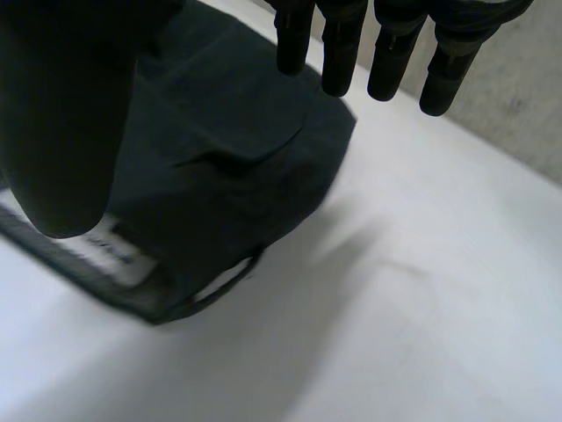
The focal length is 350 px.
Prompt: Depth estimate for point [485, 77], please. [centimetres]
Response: 58 cm

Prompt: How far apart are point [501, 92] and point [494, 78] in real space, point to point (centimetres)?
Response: 3 cm

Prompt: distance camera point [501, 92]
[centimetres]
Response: 57 cm

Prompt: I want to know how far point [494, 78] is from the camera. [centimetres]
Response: 57 cm

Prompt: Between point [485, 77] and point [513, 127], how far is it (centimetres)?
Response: 10 cm

